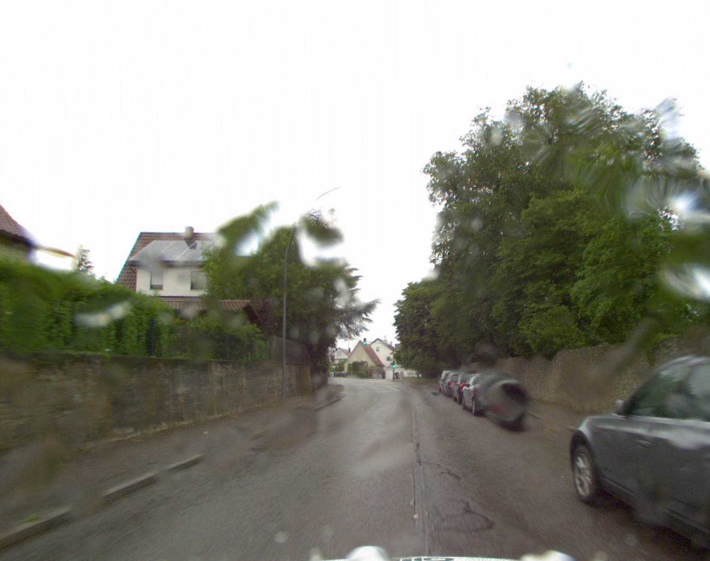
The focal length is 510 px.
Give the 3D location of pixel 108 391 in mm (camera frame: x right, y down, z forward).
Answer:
(-4717, 2168, 10100)

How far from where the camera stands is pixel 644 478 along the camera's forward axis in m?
3.82

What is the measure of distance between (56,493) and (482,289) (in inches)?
1195

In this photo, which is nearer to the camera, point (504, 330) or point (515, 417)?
point (515, 417)

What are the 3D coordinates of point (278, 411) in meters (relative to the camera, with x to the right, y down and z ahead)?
(-2.64, 4.58, 17.63)

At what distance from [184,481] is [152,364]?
5.42m

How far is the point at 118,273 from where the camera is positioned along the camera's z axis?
118 ft

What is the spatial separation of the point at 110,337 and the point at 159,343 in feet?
7.06

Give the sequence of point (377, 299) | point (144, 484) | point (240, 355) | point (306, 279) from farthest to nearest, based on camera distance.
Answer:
point (377, 299) → point (306, 279) → point (240, 355) → point (144, 484)

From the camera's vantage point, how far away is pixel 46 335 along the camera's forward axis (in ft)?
29.3

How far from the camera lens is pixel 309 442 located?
10723 mm

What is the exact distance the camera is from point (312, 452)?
9.41 metres

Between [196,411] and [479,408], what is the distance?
27.7ft

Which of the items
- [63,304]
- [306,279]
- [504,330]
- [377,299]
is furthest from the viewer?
[377,299]

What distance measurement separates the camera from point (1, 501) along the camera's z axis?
234 inches

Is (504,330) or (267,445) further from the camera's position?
(504,330)

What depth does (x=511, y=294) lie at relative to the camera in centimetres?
2452

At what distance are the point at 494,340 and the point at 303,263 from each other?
50.3ft

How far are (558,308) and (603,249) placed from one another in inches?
295

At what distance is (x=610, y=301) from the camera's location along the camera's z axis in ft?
44.3

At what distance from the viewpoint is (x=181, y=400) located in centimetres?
1311

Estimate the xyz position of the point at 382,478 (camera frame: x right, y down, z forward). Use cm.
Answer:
(39, 275, 680)

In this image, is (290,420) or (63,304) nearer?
(63,304)
